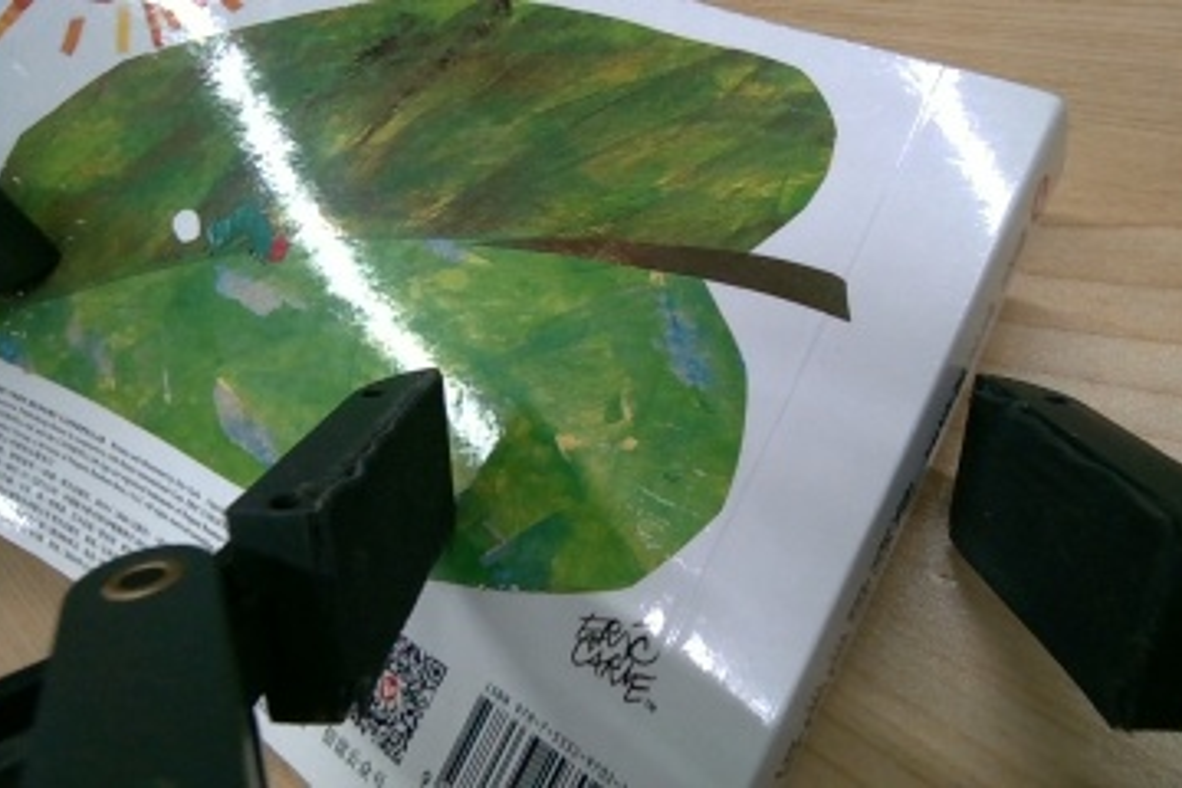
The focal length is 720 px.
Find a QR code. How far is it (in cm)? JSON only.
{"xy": [412, 678], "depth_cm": 8.5}
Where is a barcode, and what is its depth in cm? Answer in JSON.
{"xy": [503, 756], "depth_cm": 8.0}
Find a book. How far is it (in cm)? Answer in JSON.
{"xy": [664, 211], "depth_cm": 9.6}
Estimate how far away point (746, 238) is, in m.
0.09
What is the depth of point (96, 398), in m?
0.12
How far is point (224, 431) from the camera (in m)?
0.10
